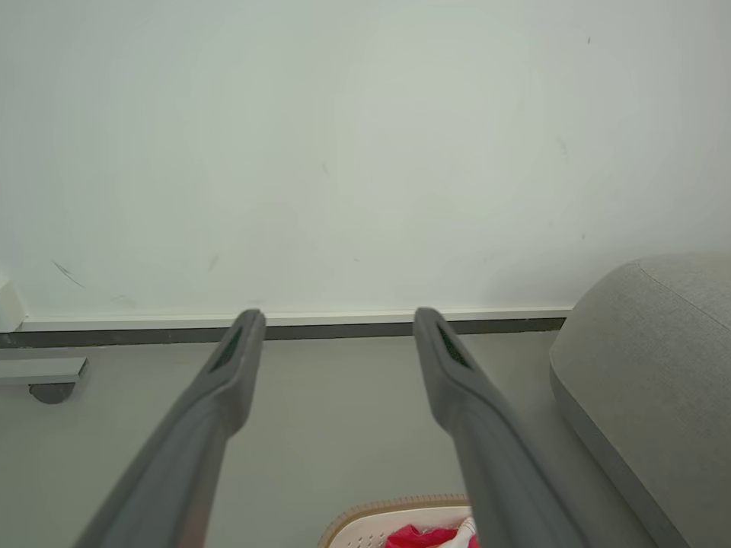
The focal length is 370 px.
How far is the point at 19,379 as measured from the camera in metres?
0.545

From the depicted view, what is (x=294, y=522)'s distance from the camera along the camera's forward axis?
493 mm

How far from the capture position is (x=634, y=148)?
0.746 meters

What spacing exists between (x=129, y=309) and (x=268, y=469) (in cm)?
42.4

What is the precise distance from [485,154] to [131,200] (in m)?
0.622

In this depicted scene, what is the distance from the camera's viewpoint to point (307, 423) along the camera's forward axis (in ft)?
2.094

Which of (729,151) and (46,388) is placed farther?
(729,151)

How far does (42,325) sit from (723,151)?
4.598ft

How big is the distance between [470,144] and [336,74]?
0.848 ft

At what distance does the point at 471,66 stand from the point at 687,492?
64.9cm

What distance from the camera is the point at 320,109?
59.4 centimetres

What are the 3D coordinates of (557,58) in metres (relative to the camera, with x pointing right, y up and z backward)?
(0.307, 0.346, -0.632)

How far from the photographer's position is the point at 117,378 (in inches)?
25.91

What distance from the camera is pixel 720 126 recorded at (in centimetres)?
75.8

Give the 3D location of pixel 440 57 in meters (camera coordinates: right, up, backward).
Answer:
(0.114, 0.333, -0.594)

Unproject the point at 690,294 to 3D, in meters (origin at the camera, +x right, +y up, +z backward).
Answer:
(0.421, -0.027, -0.507)

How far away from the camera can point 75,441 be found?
21.28 inches

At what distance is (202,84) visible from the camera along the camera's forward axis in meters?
0.539

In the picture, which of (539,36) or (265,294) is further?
(265,294)

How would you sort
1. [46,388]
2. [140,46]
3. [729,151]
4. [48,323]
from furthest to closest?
[729,151], [48,323], [46,388], [140,46]

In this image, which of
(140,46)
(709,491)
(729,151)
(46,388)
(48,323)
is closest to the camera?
(709,491)

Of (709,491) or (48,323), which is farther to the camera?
(48,323)

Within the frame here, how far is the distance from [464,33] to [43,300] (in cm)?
87.7
